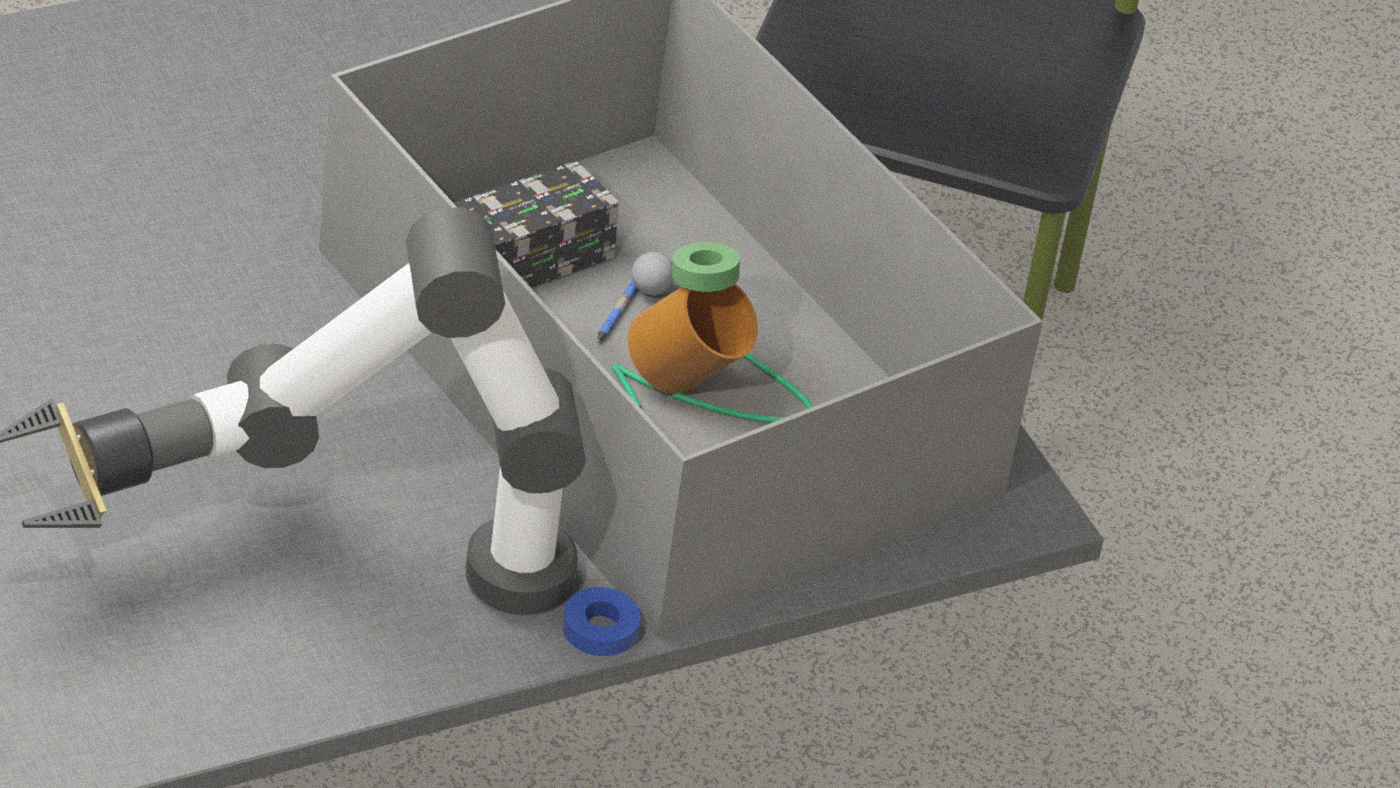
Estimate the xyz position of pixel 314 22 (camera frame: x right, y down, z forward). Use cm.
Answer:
(-40.3, -38.8, 457.2)

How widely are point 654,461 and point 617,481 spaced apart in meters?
0.08

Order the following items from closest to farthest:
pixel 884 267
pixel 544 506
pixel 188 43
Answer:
pixel 544 506, pixel 884 267, pixel 188 43

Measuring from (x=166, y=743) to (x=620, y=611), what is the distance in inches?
17.09

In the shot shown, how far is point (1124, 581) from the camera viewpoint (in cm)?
532.6

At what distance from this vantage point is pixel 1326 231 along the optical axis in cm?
586.7

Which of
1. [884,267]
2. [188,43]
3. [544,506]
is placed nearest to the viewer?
[544,506]

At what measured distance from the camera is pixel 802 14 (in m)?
5.33

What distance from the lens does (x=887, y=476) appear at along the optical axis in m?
4.02

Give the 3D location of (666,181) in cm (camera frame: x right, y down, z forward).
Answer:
(-3.4, -21.5, 443.9)

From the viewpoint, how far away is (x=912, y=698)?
5141 millimetres

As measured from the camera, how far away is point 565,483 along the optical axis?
12.703 feet

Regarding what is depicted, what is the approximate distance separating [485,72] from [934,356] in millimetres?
525

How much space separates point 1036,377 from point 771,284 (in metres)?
1.30

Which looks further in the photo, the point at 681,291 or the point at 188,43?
the point at 188,43

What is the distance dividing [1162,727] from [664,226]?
111.1cm

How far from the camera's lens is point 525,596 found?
3.95 meters

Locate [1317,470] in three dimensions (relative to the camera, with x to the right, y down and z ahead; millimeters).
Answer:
(778, 96, 5513)

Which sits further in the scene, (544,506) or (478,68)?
(478,68)

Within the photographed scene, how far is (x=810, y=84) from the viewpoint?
17.162 feet

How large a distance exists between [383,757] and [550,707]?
0.21m

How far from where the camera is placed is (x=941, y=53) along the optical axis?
5304 mm
